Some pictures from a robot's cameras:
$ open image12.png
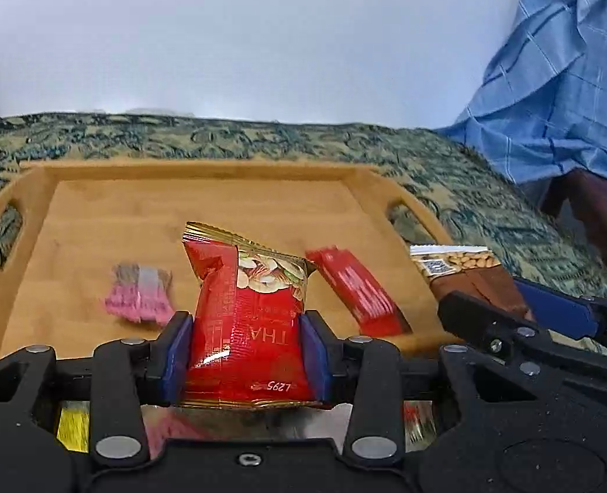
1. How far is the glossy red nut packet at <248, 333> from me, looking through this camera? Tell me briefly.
Roughly 14.1 cm.
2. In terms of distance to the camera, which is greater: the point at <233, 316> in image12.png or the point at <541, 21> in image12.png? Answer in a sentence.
The farther one is the point at <541, 21> in image12.png.
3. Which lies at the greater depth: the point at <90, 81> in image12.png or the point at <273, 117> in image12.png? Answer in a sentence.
The point at <273, 117> in image12.png is further.
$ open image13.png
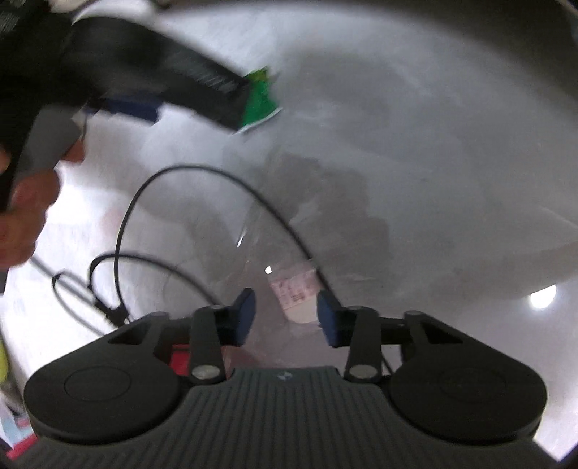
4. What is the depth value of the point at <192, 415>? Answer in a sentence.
The depth is 4.1 cm.
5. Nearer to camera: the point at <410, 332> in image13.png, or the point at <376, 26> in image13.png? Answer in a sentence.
The point at <410, 332> in image13.png sits closer.
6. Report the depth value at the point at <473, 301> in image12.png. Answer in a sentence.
The point at <473, 301> in image12.png sits about 17.6 cm away.
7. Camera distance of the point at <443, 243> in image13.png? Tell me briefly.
Depth: 18.4 cm.
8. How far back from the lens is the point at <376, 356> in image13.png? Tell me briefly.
Depth: 6.4 cm.
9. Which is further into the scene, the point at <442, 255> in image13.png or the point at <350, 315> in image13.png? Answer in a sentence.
The point at <442, 255> in image13.png is further away.
